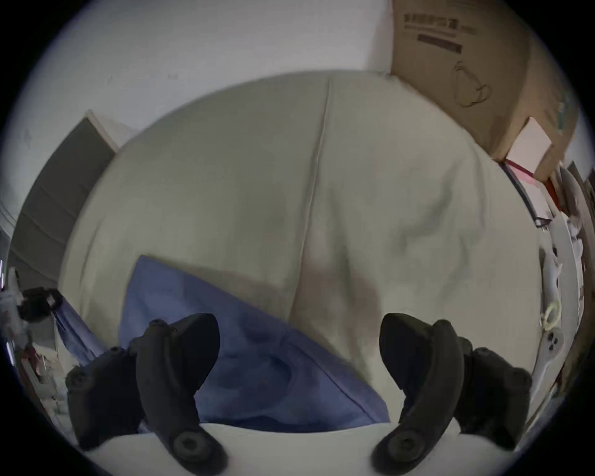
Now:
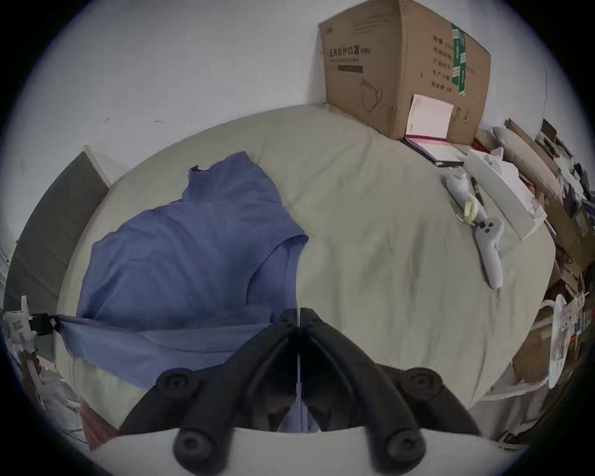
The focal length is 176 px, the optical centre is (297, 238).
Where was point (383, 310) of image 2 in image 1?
out of view
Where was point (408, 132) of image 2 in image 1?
[508, 156]
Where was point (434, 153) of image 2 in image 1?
[533, 202]
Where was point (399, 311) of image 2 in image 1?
out of view
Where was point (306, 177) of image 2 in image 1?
[413, 225]
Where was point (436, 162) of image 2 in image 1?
[536, 219]
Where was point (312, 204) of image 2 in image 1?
[425, 305]
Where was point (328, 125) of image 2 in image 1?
[413, 110]
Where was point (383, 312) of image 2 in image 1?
out of view
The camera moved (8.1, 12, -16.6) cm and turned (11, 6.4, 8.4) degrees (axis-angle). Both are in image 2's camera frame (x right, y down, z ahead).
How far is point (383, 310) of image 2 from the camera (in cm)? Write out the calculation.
Match in image 1: out of view, so can't triangulate
Depth by eye ≈ 17.5 cm
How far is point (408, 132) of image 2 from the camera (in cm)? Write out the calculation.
Match in image 1: (508, 156)
Lens distortion: too large to triangulate
Depth by eye ≈ 41.7 cm
